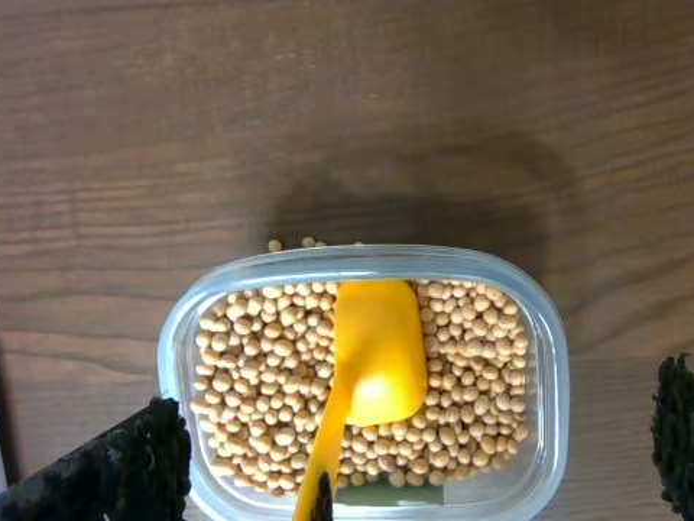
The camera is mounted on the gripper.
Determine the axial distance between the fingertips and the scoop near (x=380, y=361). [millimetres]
About 75 millimetres.
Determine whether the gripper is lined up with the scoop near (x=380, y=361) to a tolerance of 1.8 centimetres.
Nope.
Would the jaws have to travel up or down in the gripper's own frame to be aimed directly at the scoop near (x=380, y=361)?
Down.
